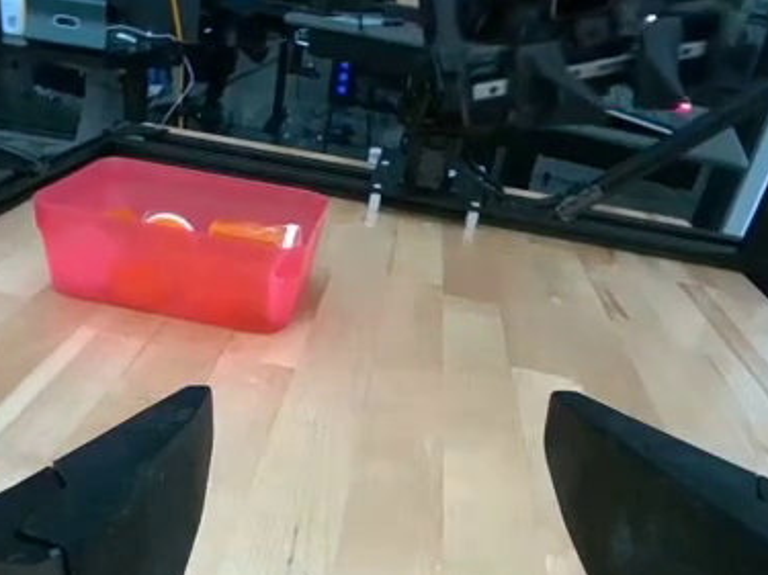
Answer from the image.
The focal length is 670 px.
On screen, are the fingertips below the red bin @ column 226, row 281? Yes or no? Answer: Yes
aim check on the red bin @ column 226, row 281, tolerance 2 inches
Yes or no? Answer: No
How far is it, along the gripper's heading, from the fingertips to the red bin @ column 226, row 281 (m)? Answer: 0.306 meters
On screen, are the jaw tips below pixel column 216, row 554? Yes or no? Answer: No
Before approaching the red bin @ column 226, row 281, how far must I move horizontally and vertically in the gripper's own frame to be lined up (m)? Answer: Left: 0.072 meters, then down: 0.073 meters
